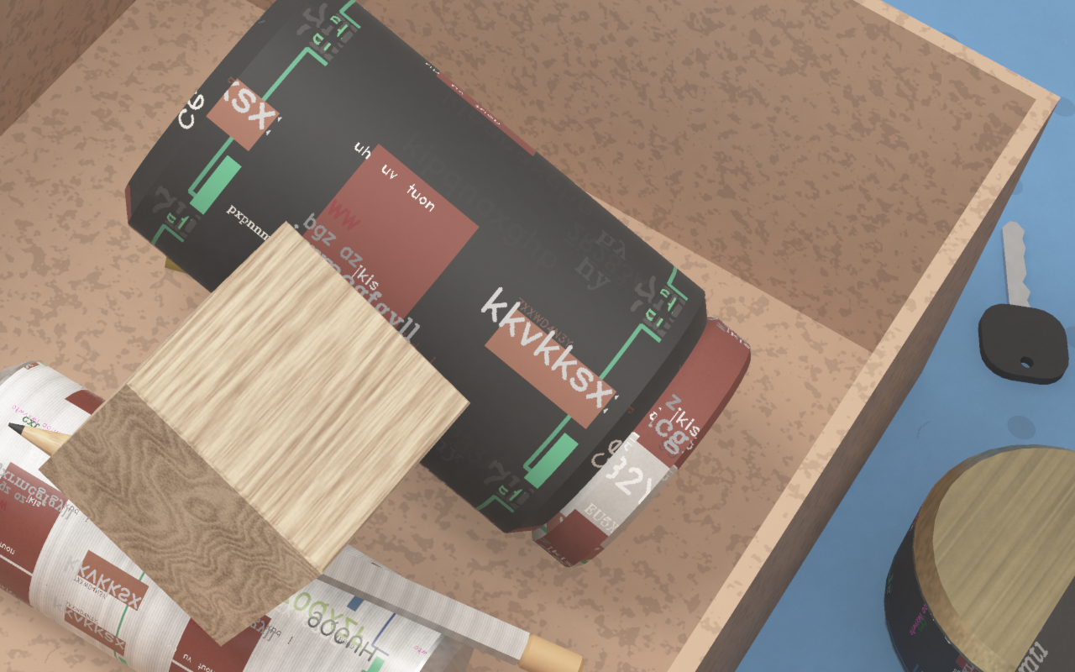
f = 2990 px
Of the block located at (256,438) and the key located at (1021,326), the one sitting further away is the key.
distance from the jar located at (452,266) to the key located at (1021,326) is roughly 0.22 m
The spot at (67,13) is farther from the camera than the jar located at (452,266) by 0.11 m.
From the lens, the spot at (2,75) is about 0.82 m away.
